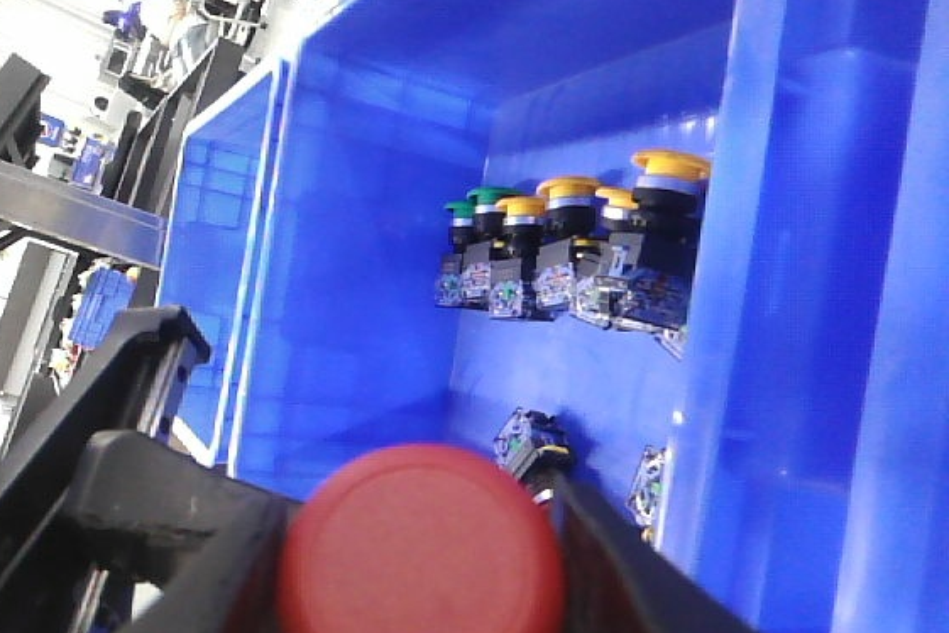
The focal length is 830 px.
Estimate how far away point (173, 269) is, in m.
0.984
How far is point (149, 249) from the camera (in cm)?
105.8
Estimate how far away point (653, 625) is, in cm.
7.8
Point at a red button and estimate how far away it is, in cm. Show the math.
Pixel: (425, 584)
Opposite edges: (279, 593), (564, 593)
Span in pixels = 564 - 279 = 285 px
Real span ≈ 3.5 cm
Depth = focal length × real span / span in pixels = 830 × 3.5 / 285 = 10.2 cm
